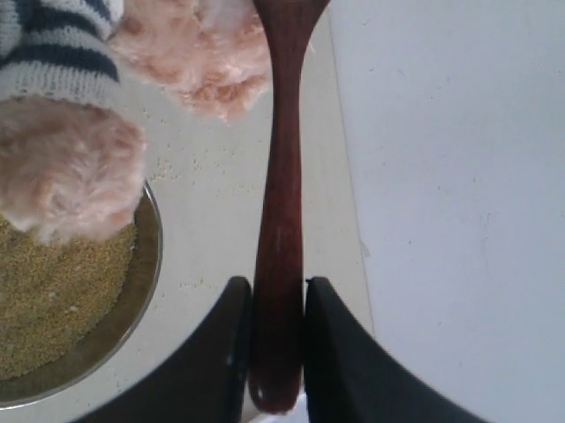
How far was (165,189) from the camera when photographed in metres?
0.34

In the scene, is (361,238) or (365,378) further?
(361,238)

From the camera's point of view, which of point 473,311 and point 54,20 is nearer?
point 54,20

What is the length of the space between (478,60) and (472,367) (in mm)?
337

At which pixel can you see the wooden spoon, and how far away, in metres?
(281, 176), 0.112 metres

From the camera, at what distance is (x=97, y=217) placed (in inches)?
5.61

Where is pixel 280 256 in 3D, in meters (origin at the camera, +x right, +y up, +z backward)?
(0.000, -0.016, -0.106)

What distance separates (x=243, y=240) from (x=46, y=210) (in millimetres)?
274

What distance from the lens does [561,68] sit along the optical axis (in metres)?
0.39

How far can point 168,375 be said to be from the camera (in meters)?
0.07

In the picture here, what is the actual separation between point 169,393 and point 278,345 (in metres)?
0.04

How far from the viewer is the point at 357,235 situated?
557mm

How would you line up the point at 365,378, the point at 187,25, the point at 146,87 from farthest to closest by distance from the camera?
the point at 146,87
the point at 187,25
the point at 365,378

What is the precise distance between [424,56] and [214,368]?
45.8cm

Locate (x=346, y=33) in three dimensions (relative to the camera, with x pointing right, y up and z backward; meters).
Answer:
(0.078, 0.190, -0.522)

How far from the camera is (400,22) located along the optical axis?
0.47 metres

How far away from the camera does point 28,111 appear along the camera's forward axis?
0.13 metres

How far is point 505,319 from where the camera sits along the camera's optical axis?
0.46 m
